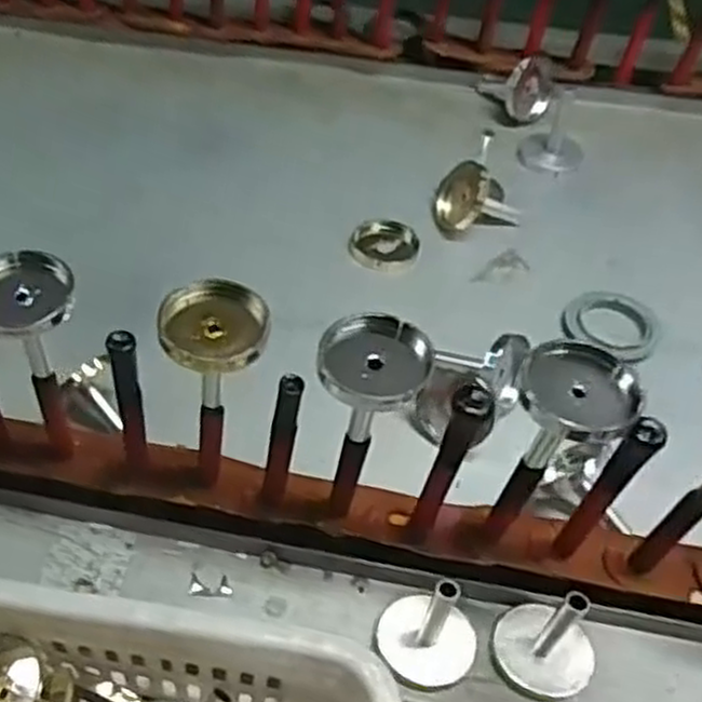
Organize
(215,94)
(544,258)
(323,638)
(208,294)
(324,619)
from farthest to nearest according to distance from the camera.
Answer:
(215,94), (544,258), (324,619), (208,294), (323,638)

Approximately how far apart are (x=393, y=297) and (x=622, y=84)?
0.42 meters

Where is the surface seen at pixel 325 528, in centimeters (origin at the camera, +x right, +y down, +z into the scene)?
(-1.9, 12.7, 57.6)

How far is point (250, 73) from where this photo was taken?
0.97m

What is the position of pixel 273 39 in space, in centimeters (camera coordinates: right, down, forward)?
(-9.6, -35.8, 100.3)

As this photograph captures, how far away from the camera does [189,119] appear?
3.016ft

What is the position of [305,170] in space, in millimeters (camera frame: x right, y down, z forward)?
(-52, -185, 882)

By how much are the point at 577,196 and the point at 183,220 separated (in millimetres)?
401

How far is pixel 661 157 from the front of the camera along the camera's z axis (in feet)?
3.15

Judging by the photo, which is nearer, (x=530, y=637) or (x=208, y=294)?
(x=208, y=294)

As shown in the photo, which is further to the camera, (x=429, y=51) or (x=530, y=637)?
(x=429, y=51)

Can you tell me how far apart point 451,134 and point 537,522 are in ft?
1.63

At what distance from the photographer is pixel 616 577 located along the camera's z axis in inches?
22.51

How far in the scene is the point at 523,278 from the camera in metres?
0.81

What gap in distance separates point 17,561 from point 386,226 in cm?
46.6

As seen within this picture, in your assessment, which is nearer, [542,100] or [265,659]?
[265,659]

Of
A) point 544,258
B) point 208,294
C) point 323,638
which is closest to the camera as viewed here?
point 323,638

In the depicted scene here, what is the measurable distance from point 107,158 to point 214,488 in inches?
17.93

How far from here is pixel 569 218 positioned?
0.87 meters

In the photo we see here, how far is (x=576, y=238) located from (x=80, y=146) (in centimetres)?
52.0

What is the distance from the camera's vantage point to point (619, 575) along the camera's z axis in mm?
573

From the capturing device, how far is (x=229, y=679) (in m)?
0.46

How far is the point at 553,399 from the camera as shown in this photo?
45.7 cm
